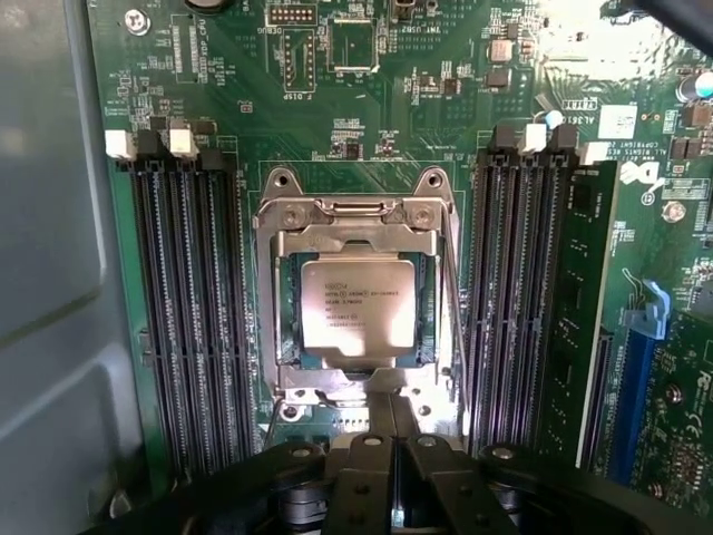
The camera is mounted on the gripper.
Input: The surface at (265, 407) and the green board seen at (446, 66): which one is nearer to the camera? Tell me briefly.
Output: That's the green board seen at (446, 66).
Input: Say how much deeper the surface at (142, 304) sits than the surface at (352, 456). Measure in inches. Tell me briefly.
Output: Around 2.8 inches deeper.
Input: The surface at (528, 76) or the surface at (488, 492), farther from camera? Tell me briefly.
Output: The surface at (528, 76) is further.
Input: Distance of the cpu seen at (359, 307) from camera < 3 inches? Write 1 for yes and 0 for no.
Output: 0
